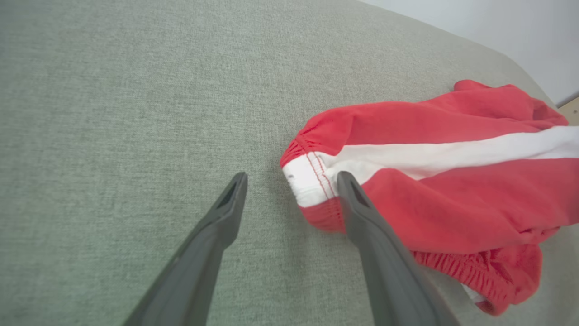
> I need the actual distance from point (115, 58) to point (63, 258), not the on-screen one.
Close to 12.5 centimeters.
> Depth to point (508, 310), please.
The camera is 16.4 centimeters from point (508, 310).
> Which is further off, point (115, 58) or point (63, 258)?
That would be point (115, 58).
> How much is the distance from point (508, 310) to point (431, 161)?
I'd say 14.8 centimeters.
